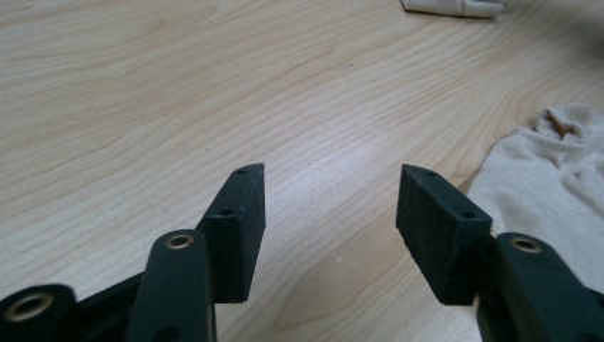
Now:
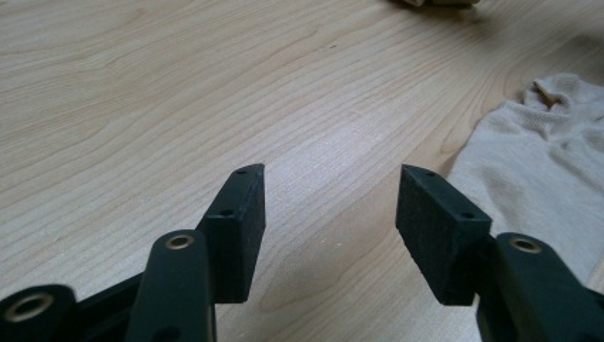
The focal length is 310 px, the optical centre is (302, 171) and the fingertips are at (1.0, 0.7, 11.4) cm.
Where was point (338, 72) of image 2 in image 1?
[355, 91]
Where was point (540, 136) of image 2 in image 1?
[553, 164]
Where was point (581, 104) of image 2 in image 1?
[593, 135]
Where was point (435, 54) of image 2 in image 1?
[450, 77]
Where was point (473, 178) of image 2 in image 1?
[488, 204]
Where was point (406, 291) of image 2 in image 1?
[421, 315]
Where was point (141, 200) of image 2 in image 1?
[159, 210]
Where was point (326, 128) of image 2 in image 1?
[343, 147]
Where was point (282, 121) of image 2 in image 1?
[300, 138]
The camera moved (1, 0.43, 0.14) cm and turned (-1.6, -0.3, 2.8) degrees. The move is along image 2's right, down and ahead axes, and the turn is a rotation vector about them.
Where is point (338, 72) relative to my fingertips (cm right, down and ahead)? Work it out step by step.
In image 1: (355, 91)
Lens distortion: small
Corrected for the turn = (355, 91) rotated by (1.6, 0.3, -2.8) degrees = (353, 79)
Parallax in x = 353 - 338 = 15 px
Pixels from centre = 353 - 302 = 51 px
Depth = (focal length * move right - pixels from centre * move ahead) / parallax = (310 * 1 - 51 * 0.14) / 15 = (310 - 7.14) / 15 = 302.86 / 15 = 20.2 cm
Right of the camera = (x - centre x) * depth / focal length = (338 - 302) * 20.2 / 310 = 2.3 cm
Down from the camera = (y - centre y) * depth / focal length = (72 - 171) * 20.2 / 310 = -6.5 cm
Offset = (right, down, depth) - fingertips = (2.3, -6.5, 20.2) - (1.0, 0.7, 11.4) = (1.3, -7.2, 8.8) cm
If I closed now, would that point be between the fingertips? no
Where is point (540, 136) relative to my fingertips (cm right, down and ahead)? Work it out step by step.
In image 1: (553, 164)
Lens distortion: small
Corrected for the turn = (553, 164) rotated by (1.6, 0.3, -2.8) degrees = (555, 143)
Parallax in x = 555 - 540 = 15 px
Pixels from centre = 555 - 302 = 253 px
Depth = (focal length * move right - pixels from centre * move ahead) / parallax = (310 * 1 - 253 * 0.14) / 15 = (310 - 35.42) / 15 = 274.58 / 15 = 18.3 cm
Right of the camera: about 14.2 cm
Down from the camera: about -2.1 cm
Offset = (right, down, depth) - fingertips = (14.2, -2.1, 18.3) - (1.0, 0.7, 11.4) = (13.2, -2.8, 6.9) cm
If I closed now, would that point be between the fingertips? no
